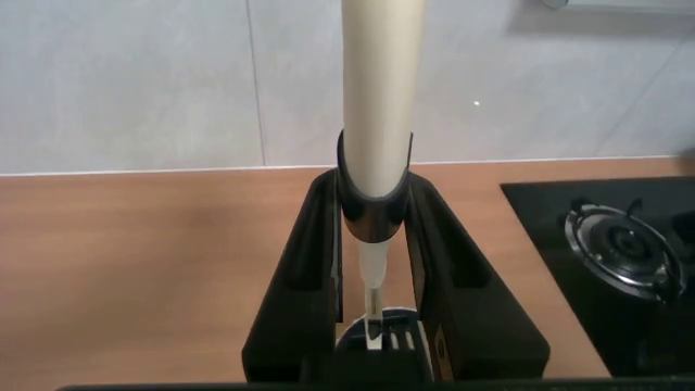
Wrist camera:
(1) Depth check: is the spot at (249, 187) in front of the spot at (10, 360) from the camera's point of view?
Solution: No.
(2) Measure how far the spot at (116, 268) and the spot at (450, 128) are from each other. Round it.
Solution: 64 centimeters.
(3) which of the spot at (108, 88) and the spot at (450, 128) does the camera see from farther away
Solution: The spot at (450, 128).
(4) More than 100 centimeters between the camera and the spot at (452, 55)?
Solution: No.
